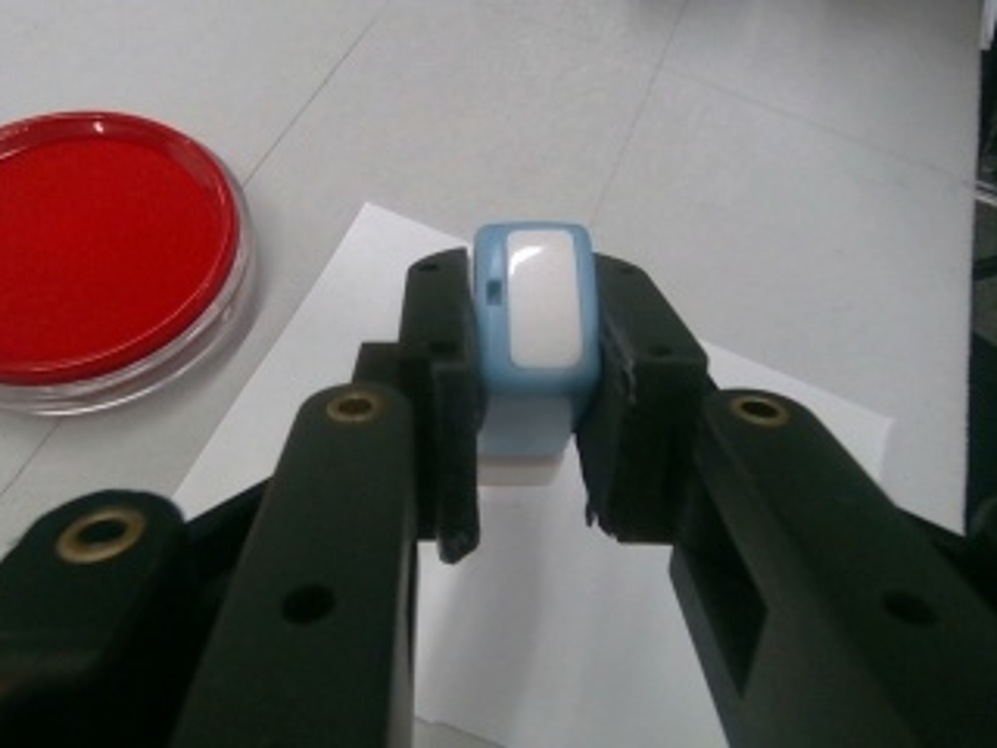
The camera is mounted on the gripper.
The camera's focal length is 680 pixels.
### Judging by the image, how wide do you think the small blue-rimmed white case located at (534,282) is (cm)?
About 1.6 cm.

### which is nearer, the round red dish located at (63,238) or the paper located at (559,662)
the paper

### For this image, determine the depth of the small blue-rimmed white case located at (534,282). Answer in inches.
Close to 3.8 in.

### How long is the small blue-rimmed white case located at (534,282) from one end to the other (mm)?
Roughly 37 mm.

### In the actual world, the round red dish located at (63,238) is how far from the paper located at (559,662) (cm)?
Straight line: 14.4 cm.

